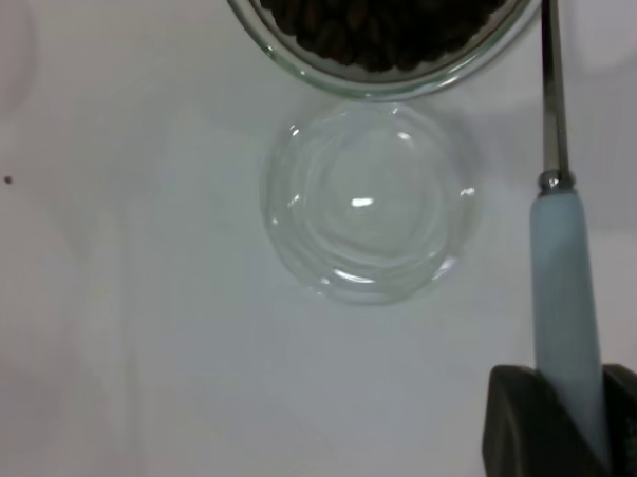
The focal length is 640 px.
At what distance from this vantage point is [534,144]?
0.802ft

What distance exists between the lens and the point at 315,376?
1.024ft

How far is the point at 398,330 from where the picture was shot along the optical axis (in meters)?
0.29

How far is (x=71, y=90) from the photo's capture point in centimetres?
28.4

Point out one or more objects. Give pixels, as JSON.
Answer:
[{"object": "blue spoon", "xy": [564, 286]}]

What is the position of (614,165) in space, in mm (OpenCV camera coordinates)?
(109, -27, 240)

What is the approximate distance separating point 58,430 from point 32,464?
3.8cm

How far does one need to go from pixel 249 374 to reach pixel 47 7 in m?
0.19

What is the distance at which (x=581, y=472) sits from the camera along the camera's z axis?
87 millimetres

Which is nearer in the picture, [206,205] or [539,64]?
[539,64]

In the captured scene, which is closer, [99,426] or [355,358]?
[355,358]

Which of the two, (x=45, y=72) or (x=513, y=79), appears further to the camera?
(x=45, y=72)

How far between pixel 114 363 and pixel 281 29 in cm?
21.9

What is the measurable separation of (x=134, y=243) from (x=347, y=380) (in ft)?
0.40

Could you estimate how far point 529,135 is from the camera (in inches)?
9.59

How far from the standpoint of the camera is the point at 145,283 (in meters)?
0.32

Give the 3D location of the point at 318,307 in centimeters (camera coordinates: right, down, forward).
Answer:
(0.0, 3.2, 29.7)

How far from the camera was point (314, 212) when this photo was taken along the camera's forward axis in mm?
278
